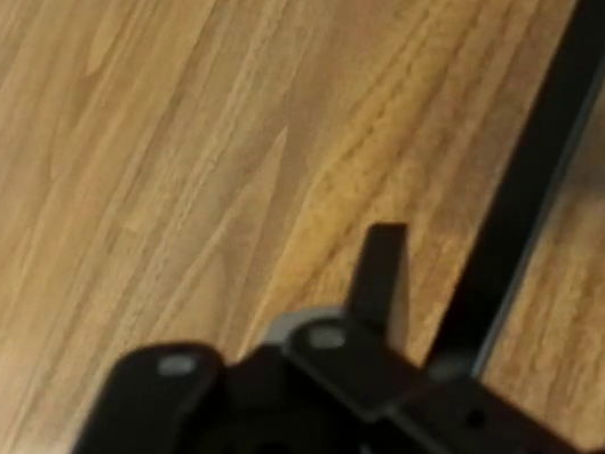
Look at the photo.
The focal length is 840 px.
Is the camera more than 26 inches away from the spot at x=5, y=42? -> no
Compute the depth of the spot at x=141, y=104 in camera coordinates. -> approx. 17.9 inches
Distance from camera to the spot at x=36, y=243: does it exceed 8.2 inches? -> yes
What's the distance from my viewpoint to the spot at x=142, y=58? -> approx. 18.1 inches
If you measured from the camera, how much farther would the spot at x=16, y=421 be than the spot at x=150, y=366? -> approx. 13.7 inches
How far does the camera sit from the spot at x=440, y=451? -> approx. 3.4 inches
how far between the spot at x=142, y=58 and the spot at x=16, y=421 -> approx. 7.5 inches
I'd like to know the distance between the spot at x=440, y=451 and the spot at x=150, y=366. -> approx. 1.7 inches
